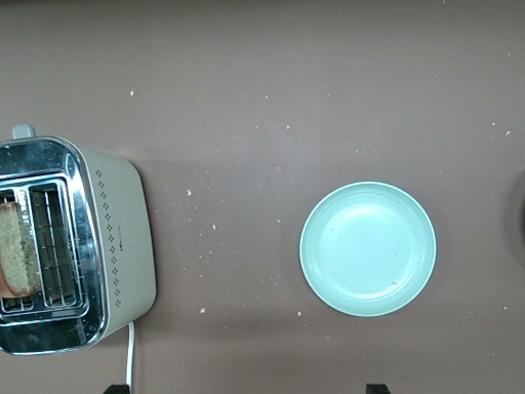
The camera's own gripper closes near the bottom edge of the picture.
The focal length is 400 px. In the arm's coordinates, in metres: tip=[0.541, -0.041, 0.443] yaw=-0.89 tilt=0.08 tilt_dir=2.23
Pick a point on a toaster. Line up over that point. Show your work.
Toaster: at (119, 238)
Where the gripper would land: (291, 257)
Error right in the picture: about -0.211 m
Error up in the picture: about 0.042 m
Picture right, in the arm's axes = (cos(yaw), sin(yaw)) = (cos(-0.89), sin(-0.89)) = (0.629, -0.777)
Picture up, in the arm's axes = (-sin(yaw), cos(yaw)) = (0.777, 0.629)
Move = error right * picture right + error up * picture up = -0.211 * (0.629, -0.777) + 0.042 * (0.777, 0.629) = (-0.100, 0.190) m
Goal = tip + move = (0.541, -0.041) + (-0.100, 0.190) = (0.441, 0.149) m
Length of the move = sqrt((-0.100)^2 + 0.190^2) = 0.215 m
Lined up to begin with (within 0.02 m)? 0.215 >= 0.02, so no
